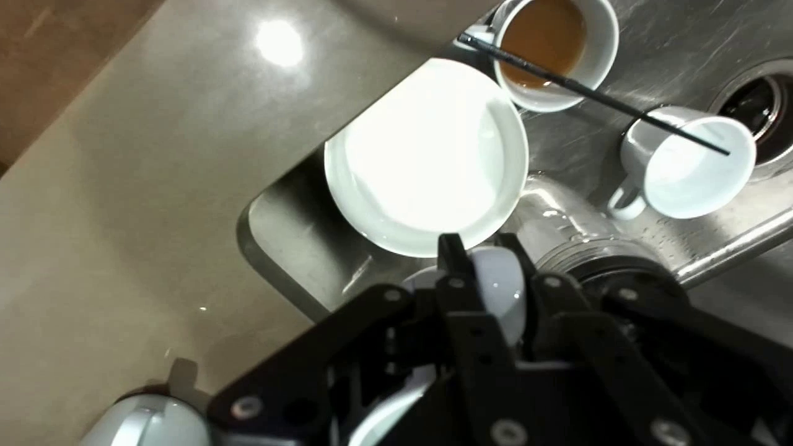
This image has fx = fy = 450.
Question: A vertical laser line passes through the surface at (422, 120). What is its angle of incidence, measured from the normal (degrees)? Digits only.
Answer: 4

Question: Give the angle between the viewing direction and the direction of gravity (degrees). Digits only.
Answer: 29

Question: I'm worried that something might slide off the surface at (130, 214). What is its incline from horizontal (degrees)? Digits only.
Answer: 0

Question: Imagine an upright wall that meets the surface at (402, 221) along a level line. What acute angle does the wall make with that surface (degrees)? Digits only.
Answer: 68

